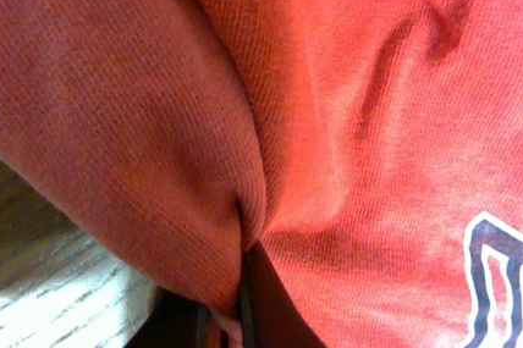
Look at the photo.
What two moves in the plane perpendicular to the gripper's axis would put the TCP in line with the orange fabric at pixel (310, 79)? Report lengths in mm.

24 mm right / 38 mm up

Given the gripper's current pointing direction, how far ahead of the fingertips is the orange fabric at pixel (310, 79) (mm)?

approx. 31 mm

